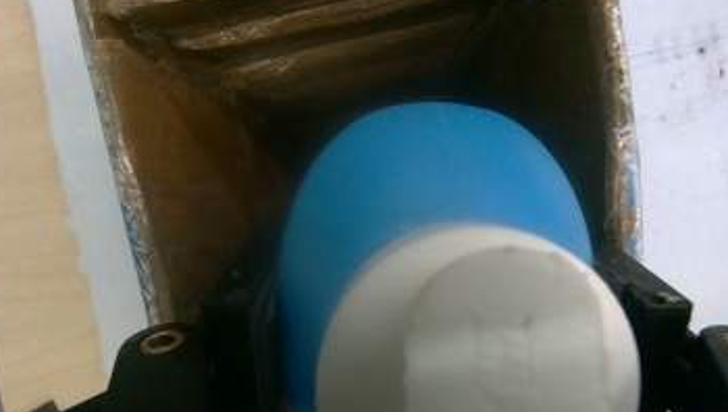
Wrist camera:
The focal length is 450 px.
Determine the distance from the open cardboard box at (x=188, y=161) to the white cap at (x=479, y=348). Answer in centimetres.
9.4 centimetres

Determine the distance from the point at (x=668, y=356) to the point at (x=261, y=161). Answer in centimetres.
14.6 centimetres

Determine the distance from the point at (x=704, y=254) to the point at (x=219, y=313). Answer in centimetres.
28.2 centimetres

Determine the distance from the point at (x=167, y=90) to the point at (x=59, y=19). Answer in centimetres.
21.4 centimetres

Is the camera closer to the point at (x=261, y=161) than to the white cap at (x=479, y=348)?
no

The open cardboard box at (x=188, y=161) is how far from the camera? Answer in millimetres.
120 millimetres

